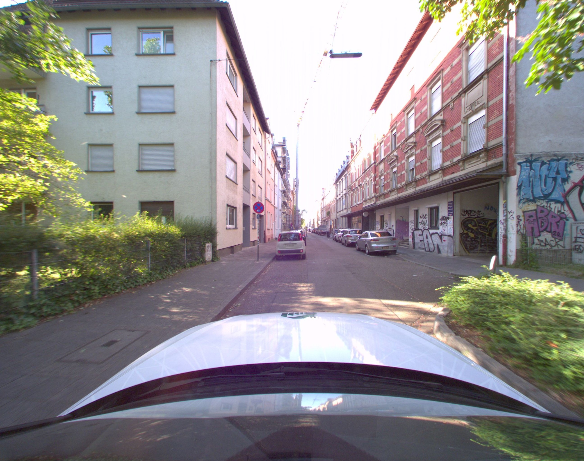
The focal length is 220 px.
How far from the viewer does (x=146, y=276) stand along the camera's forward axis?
5811mm

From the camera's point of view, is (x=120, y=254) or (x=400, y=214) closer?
(x=120, y=254)

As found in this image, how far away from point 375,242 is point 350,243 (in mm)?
7100

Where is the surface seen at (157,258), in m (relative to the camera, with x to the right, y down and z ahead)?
(-4.04, 0.84, 6.36)

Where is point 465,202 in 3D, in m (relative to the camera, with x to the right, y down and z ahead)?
(8.79, -1.37, 11.32)

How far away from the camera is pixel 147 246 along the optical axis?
5980 mm

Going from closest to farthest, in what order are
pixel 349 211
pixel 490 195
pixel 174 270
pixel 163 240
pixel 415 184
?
pixel 163 240
pixel 174 270
pixel 490 195
pixel 415 184
pixel 349 211

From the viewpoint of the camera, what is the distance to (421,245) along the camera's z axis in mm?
14475

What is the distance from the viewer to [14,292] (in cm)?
316

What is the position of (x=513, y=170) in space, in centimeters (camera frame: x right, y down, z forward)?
(816, -217, 819)

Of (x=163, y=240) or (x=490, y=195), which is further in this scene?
(x=490, y=195)

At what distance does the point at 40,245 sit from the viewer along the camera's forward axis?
3.57 m

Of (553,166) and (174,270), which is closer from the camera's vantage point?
(174,270)

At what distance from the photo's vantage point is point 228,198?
12075mm

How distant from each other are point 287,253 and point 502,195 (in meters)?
9.39

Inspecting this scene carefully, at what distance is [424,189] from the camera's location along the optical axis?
11.9 metres

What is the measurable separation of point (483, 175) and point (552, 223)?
290 cm

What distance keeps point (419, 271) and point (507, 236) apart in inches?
145

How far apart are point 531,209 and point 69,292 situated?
13542 millimetres

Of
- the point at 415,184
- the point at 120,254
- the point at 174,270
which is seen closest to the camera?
the point at 120,254

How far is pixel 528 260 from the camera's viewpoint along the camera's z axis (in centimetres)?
776

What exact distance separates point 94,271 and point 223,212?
712 cm

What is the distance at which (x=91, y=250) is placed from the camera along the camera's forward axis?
435 cm
